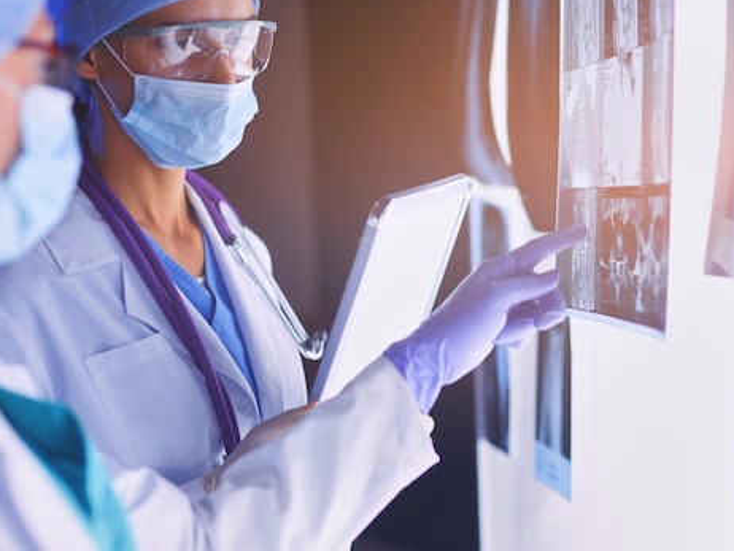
For the purple stethoscope at (x=172, y=294) versus the blue surgical mask at (x=16, y=191), the deeper object is the purple stethoscope.
A straight line from the purple stethoscope at (x=172, y=294) to the blue latex glove at (x=483, y=316) would be 283 mm long.
